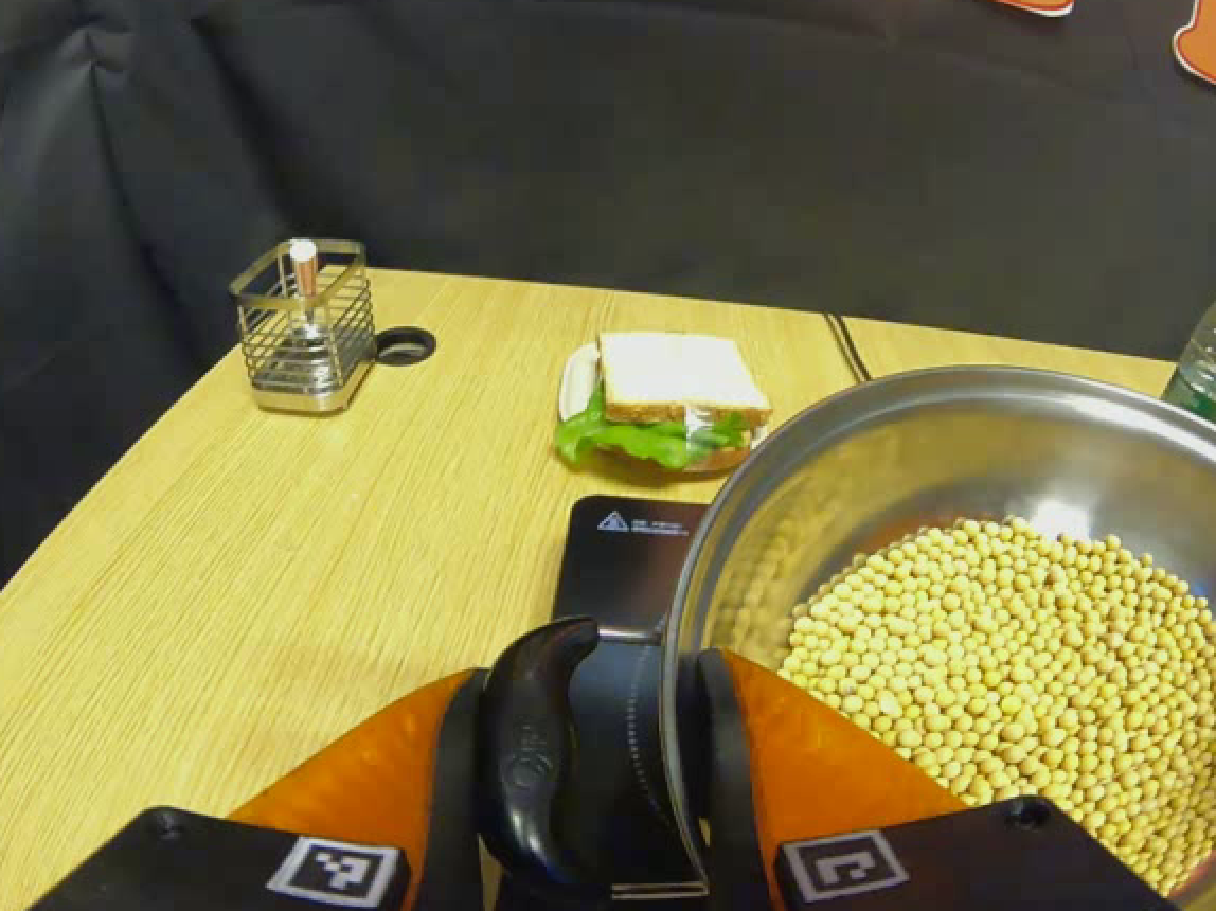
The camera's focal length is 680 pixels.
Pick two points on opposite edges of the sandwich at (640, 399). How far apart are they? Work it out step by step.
Real size ≈ 14.9 cm
Edges: (561, 393), (770, 409)
Apparent size = sqrt((770 - 561)^2 + (409 - 393)^2) = 210 px
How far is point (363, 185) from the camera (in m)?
0.662
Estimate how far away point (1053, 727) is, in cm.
14.1
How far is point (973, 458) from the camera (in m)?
0.226
